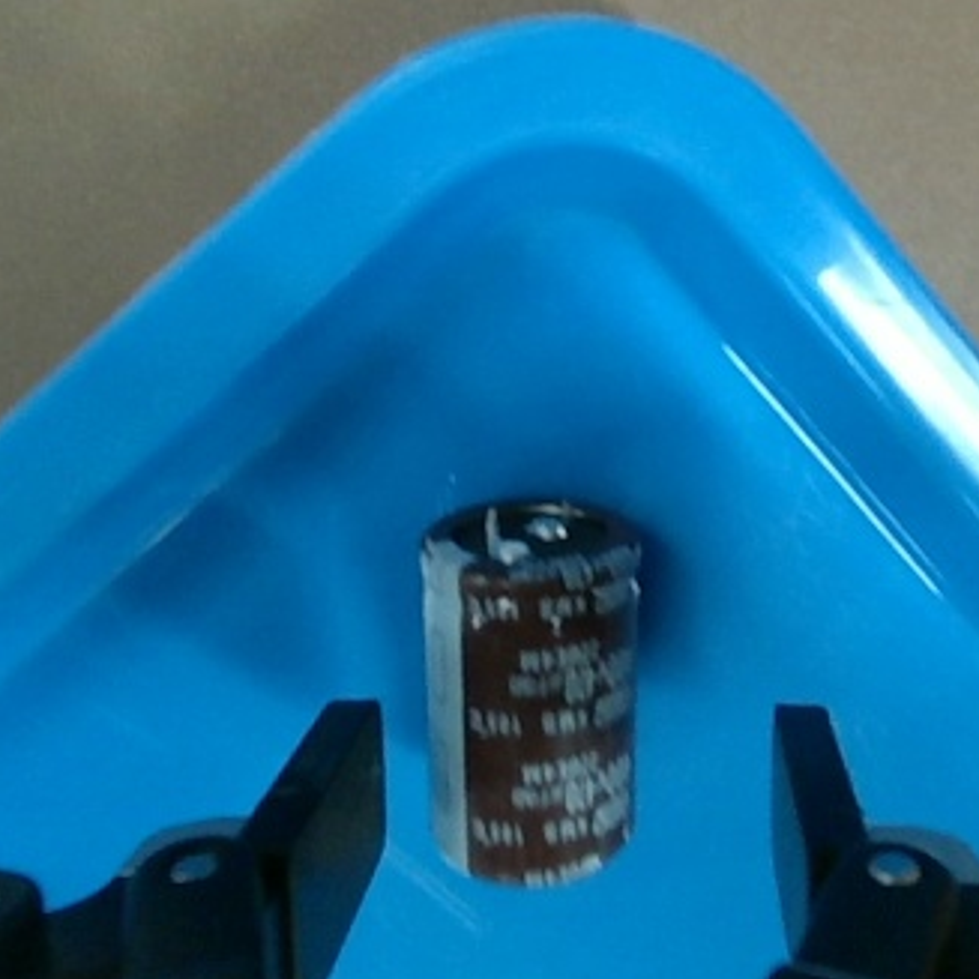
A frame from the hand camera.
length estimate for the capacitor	5.1 centimetres
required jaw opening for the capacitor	2.7 centimetres
